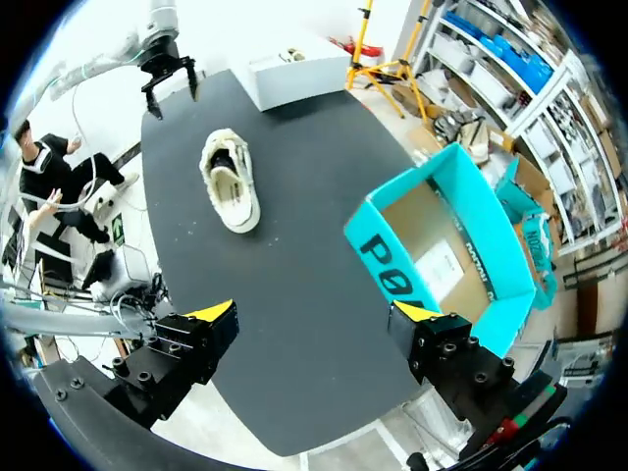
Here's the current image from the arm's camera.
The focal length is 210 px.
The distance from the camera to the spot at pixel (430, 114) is 63.3in.
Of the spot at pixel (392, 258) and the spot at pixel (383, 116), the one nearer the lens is the spot at pixel (392, 258).
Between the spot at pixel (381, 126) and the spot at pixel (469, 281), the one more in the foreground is the spot at pixel (469, 281).
